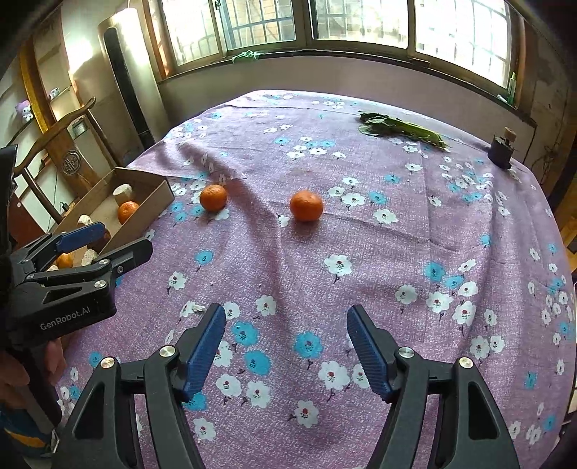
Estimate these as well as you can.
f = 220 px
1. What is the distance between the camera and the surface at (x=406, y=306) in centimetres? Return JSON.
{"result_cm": 16.7}
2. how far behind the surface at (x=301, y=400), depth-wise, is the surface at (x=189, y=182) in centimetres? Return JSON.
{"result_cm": 17.9}
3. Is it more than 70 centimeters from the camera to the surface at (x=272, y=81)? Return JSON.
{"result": true}
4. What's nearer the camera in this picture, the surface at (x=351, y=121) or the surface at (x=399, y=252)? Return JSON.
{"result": "surface at (x=399, y=252)"}
